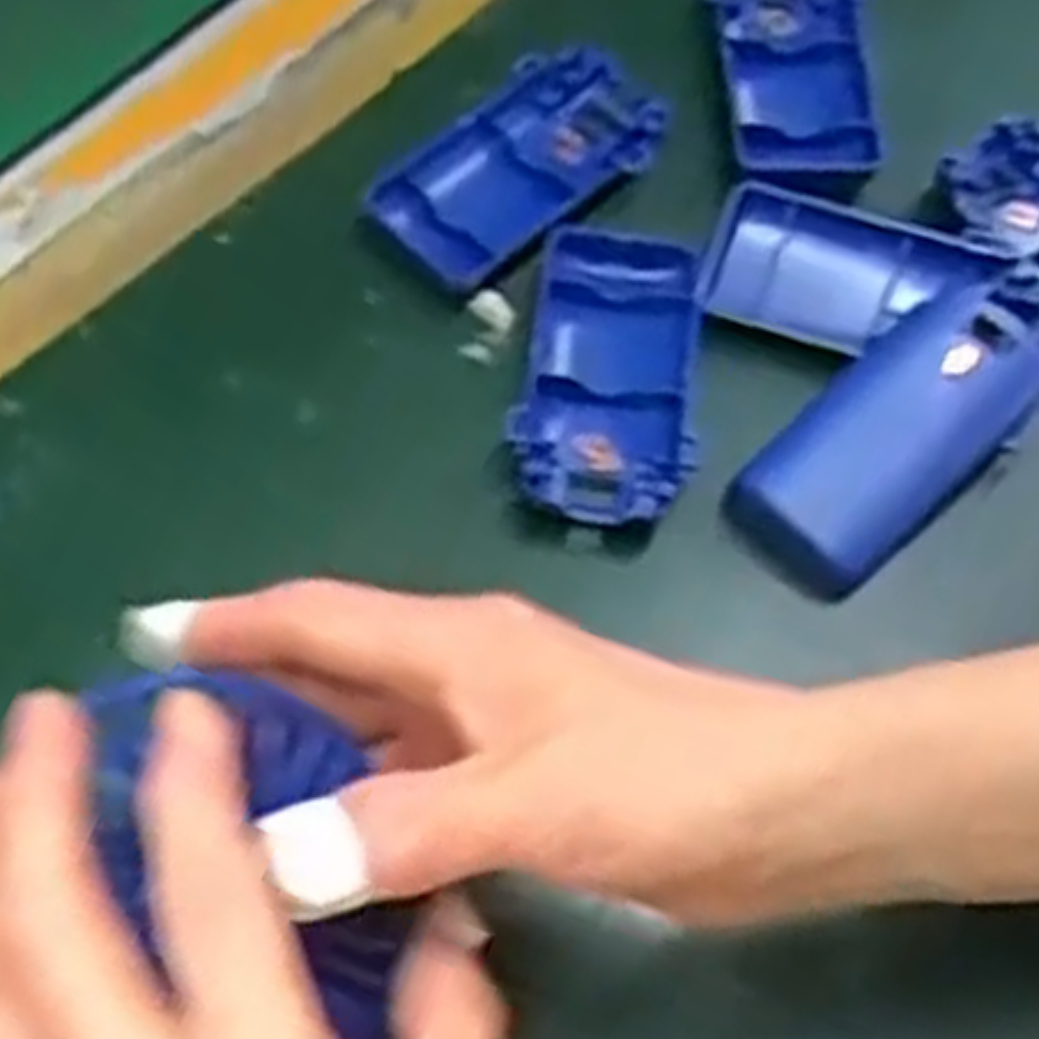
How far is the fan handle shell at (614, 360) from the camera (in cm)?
46.5
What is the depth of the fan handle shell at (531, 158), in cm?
49.6
